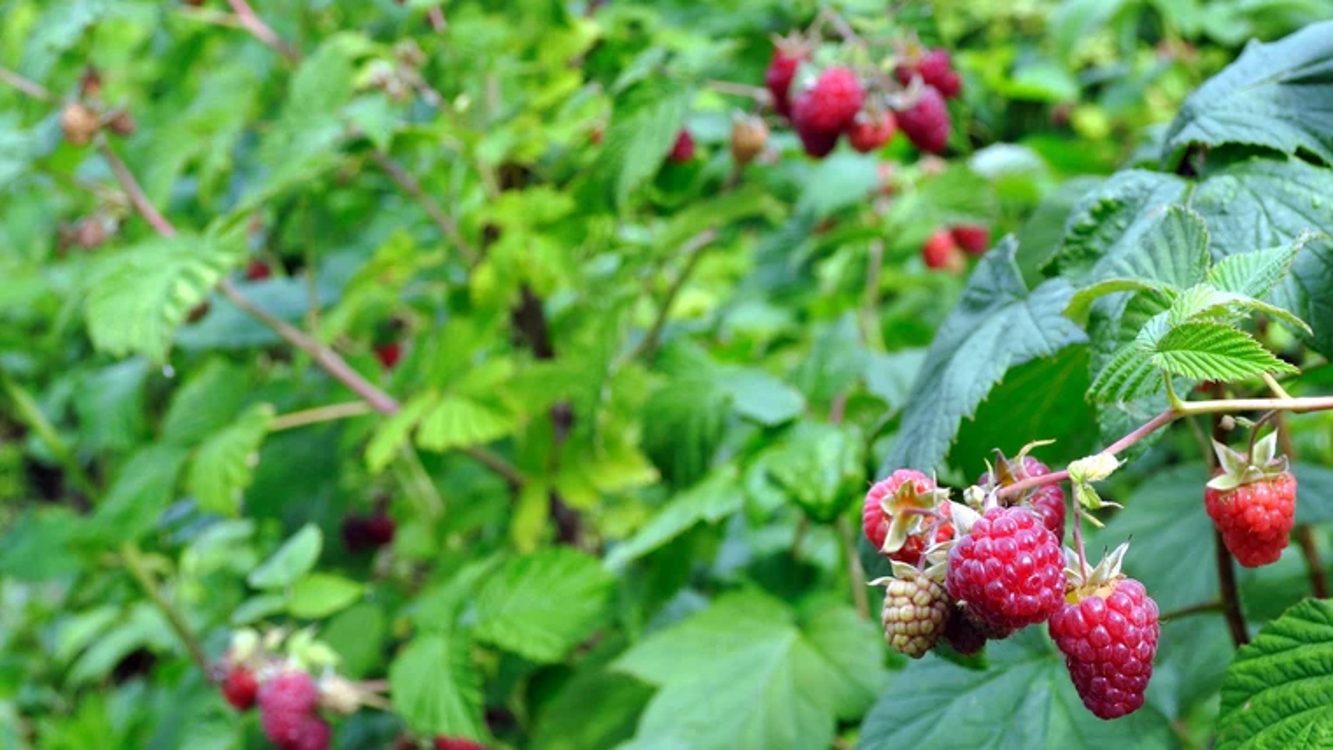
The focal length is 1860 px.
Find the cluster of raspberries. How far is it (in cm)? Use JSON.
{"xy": [1009, 580], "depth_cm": 28.6}
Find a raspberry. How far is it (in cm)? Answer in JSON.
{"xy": [1109, 645], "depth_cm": 29.9}
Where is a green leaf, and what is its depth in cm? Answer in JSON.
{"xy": [1318, 90], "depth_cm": 38.3}
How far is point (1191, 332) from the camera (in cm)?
29.0
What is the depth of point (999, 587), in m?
0.286
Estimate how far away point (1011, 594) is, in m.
0.286
